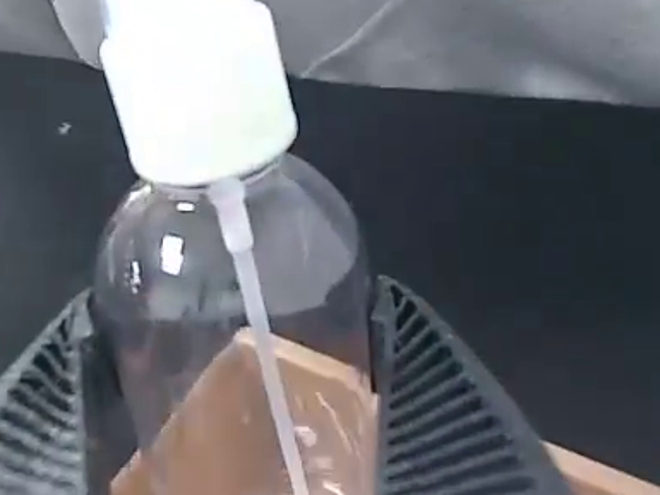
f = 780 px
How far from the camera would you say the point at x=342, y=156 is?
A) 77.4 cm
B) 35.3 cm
B

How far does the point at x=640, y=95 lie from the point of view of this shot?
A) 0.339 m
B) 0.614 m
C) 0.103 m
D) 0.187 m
A

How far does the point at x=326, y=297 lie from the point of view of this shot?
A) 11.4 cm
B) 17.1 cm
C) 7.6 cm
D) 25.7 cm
A

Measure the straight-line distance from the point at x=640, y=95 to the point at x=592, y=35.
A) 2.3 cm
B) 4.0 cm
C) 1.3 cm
B

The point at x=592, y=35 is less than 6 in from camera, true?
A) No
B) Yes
A

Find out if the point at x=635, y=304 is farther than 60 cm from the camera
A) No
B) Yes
A

